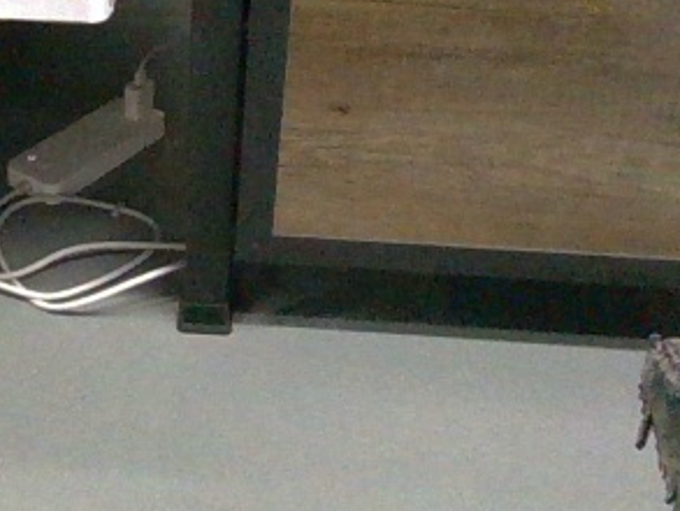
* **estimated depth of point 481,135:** 0.749 metres.
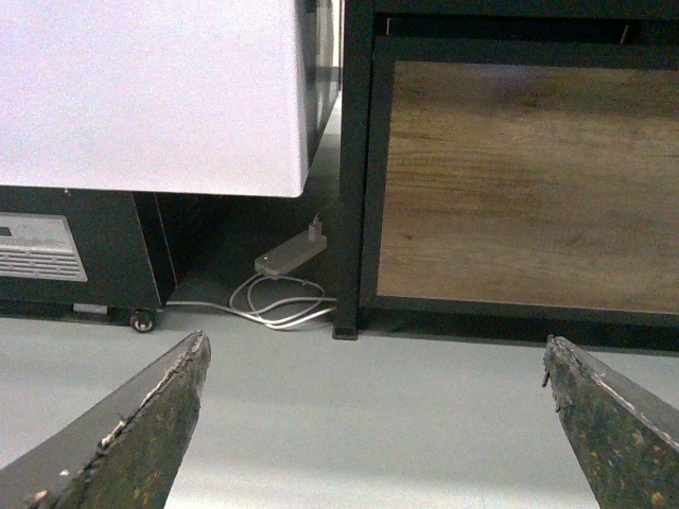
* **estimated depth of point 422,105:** 0.611 metres.
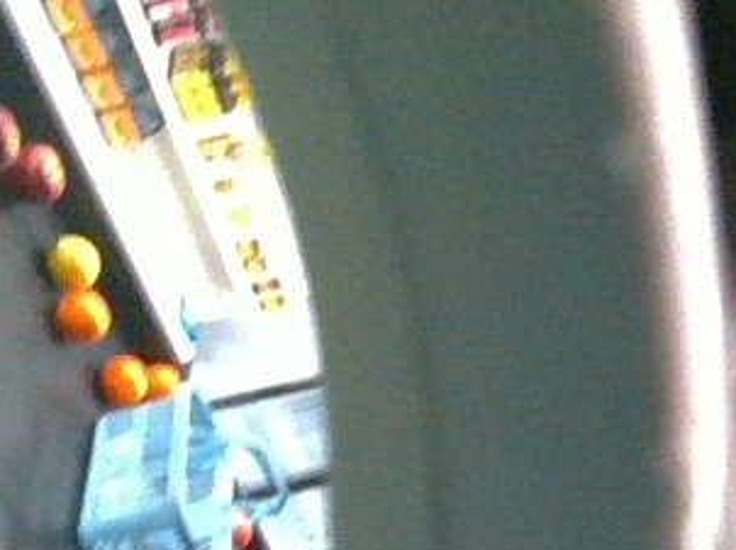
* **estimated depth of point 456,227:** 0.047 metres.
